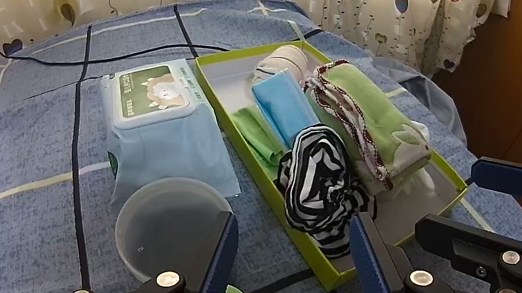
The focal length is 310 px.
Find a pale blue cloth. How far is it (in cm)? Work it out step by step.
Position in the image: (280, 99)
Edge pixels: (267, 119), (304, 94)
Size in pixels = √((304 - 267)² + (119 - 94)²) = 45 px
True size ≈ 3.3 cm
Distance = focal length · true size / size in pixels = 310 · 3.3 / 45 = 22.7 cm
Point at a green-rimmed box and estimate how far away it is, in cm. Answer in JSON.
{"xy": [225, 74], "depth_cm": 35.0}
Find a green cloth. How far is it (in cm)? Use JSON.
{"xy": [250, 121], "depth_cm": 29.7}
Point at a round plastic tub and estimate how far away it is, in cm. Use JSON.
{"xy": [164, 222], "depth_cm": 15.9}
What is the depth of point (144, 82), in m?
0.23
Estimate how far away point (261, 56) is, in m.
0.37
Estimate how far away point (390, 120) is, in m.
0.22
